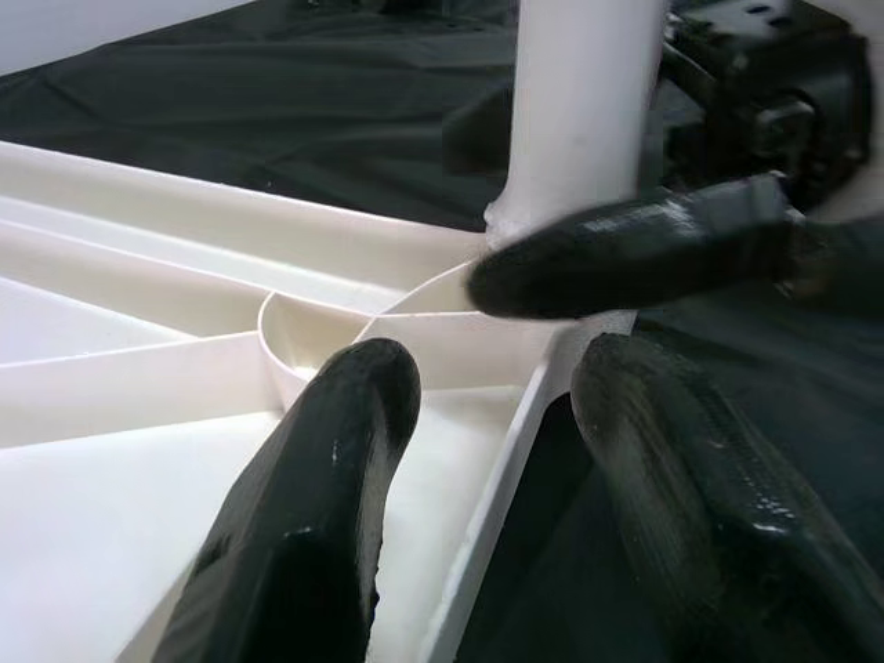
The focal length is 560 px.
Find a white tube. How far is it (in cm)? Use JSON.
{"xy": [587, 61], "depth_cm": 10.9}
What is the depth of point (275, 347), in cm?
15.0
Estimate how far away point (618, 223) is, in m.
0.10
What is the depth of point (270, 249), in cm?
19.9
